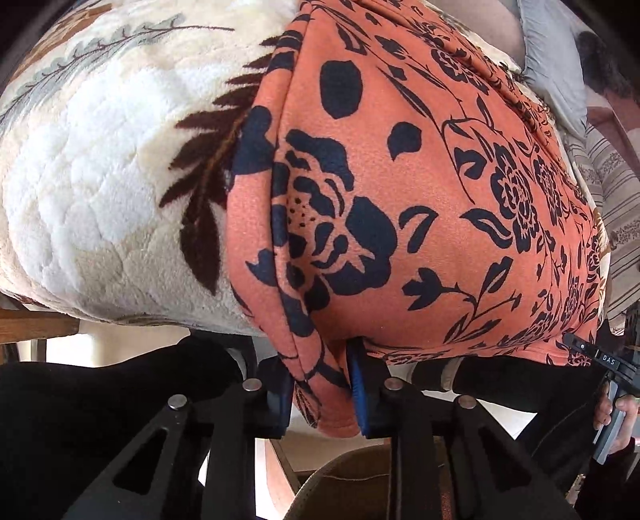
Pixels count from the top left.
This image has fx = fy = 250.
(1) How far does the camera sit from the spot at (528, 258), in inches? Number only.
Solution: 4.6
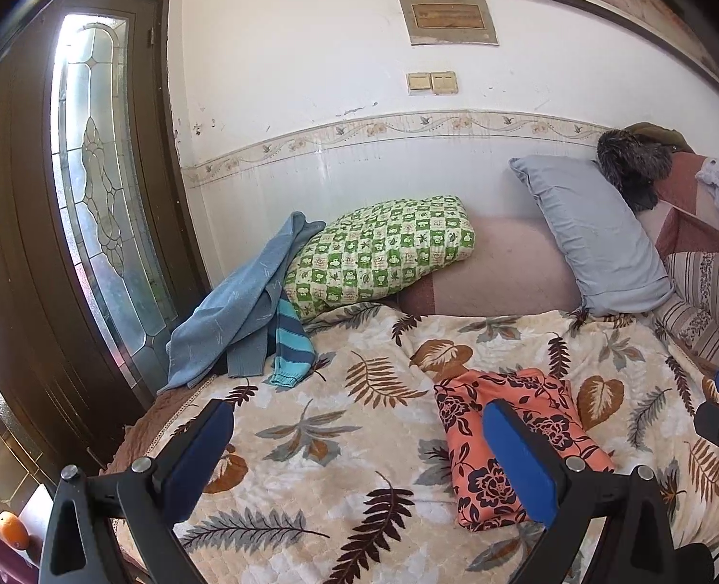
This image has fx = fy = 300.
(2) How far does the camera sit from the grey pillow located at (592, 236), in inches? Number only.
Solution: 24.0
